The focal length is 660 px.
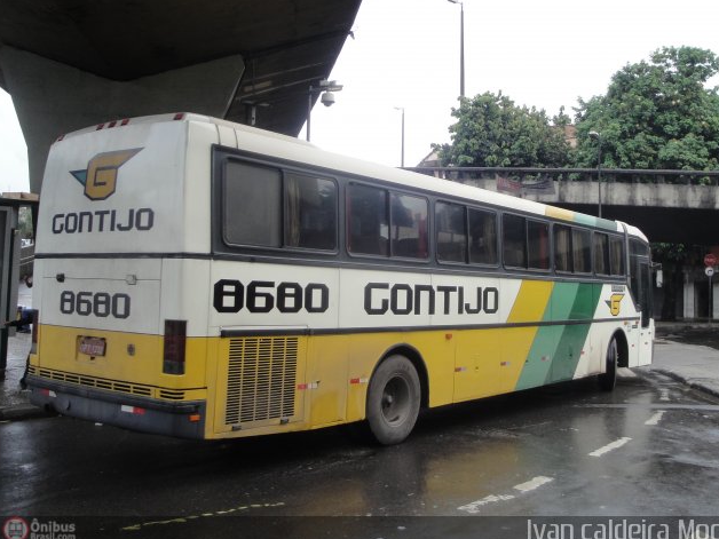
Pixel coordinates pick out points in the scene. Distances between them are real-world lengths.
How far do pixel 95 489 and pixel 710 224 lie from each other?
116 ft

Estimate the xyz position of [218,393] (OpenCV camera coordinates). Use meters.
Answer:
(-1.21, 1.06, 5.68)

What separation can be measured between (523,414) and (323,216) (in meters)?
5.03

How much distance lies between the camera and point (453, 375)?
27.7 feet

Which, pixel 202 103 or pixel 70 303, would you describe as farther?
pixel 202 103

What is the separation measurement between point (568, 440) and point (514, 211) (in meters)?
3.38

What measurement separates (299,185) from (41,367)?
3153 millimetres

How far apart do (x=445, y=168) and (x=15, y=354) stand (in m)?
19.3

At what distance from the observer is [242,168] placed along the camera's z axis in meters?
6.06

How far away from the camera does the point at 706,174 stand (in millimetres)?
28041

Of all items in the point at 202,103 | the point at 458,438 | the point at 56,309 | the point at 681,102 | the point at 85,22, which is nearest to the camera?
the point at 56,309

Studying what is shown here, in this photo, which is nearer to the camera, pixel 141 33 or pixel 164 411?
pixel 164 411

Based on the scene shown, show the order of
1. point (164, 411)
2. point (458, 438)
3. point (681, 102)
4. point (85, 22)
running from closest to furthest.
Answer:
point (164, 411) < point (458, 438) < point (85, 22) < point (681, 102)

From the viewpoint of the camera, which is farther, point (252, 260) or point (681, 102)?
point (681, 102)

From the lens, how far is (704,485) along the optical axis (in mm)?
6262

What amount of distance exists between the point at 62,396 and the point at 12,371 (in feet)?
21.8

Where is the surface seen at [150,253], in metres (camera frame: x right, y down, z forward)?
(-1.82, -0.14, 5.76)

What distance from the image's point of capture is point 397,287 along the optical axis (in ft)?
25.0

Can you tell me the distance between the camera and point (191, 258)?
5.59 m

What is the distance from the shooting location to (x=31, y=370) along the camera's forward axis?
6.76 m

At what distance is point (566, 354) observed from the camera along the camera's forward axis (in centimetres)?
1103

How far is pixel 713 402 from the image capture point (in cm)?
1169

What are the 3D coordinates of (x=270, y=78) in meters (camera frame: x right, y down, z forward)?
(-2.45, -5.28, 18.29)
